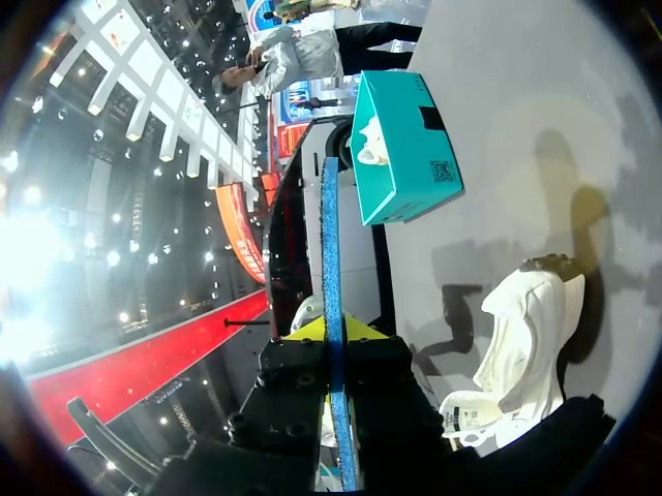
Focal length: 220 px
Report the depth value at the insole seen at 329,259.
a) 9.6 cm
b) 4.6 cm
a) 9.6 cm

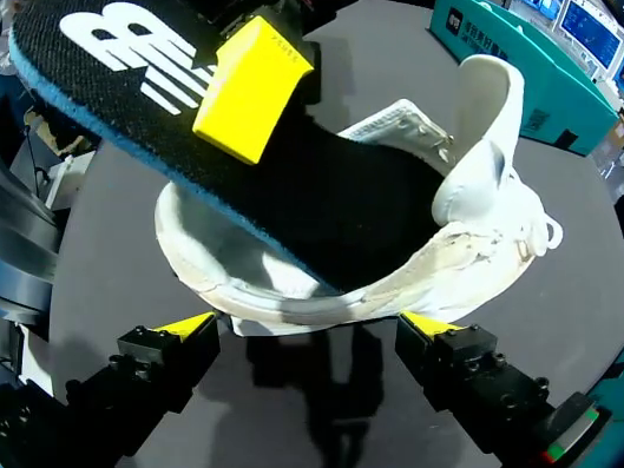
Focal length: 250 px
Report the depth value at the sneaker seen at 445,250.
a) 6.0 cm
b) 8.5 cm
b) 8.5 cm

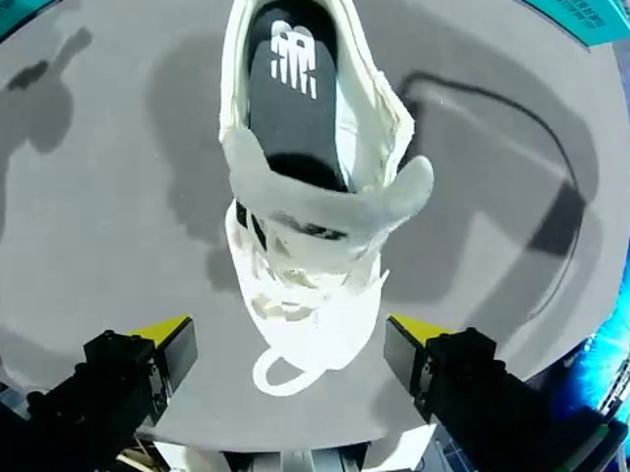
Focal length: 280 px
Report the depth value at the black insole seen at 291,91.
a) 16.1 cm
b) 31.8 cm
a) 16.1 cm

